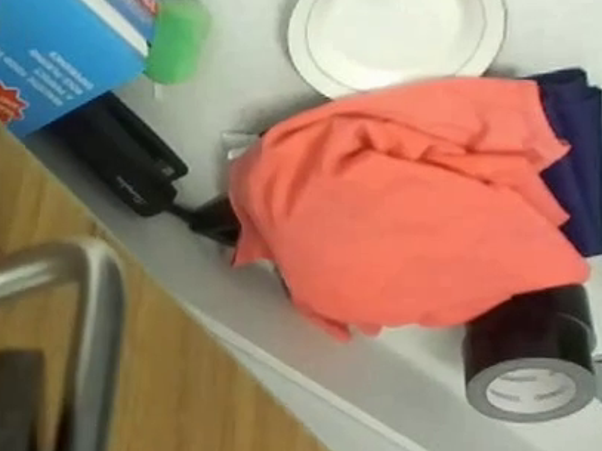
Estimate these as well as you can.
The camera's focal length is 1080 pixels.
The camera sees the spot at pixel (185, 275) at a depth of nine hundred fifty-five millimetres.
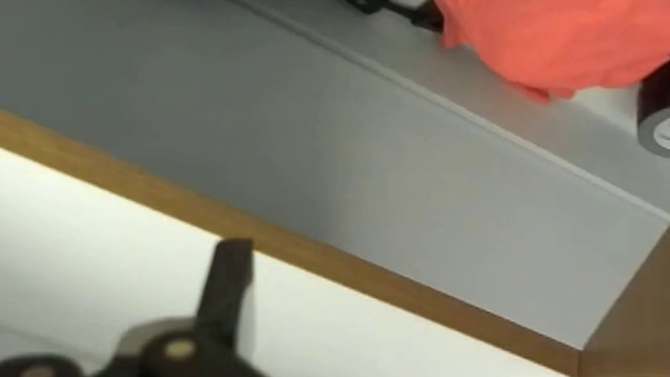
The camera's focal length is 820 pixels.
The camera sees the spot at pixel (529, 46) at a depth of eight hundred eighty-eight millimetres.
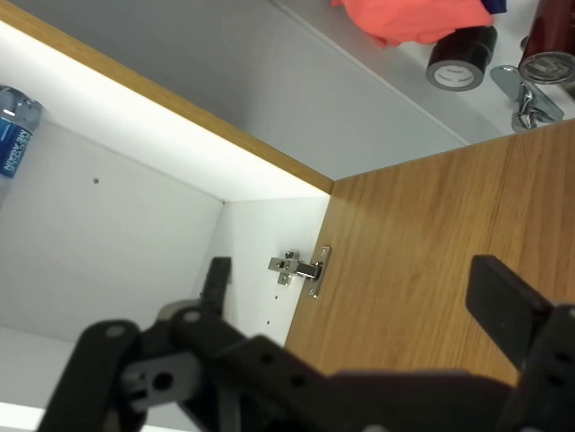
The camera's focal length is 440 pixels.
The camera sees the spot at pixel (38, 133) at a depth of five hundred ninety-seven millimetres.
